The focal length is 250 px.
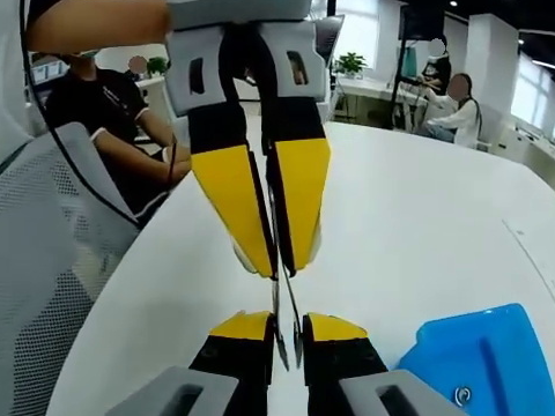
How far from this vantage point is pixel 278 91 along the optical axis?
95 mm

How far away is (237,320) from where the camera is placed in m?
0.094

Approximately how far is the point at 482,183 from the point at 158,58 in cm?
399.9

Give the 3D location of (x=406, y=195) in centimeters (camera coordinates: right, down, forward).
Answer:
(20.8, -1.9, 35.7)

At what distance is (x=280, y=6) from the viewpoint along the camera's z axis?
0.096 meters

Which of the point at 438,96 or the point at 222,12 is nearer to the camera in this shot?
the point at 222,12

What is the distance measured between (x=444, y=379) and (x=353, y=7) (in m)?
4.697

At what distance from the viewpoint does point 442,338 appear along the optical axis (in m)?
0.127

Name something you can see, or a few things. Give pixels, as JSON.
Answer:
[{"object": "thin metal tweezers", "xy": [296, 340]}]

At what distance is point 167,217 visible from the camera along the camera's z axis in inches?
11.44

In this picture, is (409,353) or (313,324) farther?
(409,353)

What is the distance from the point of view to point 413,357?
0.127m

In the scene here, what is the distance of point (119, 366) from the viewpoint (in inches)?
5.21

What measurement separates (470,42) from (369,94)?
3.094m

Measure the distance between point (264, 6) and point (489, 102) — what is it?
172.24 inches

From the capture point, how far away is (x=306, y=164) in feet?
0.284

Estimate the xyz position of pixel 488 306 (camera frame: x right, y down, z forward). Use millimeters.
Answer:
(228, 111, 176)
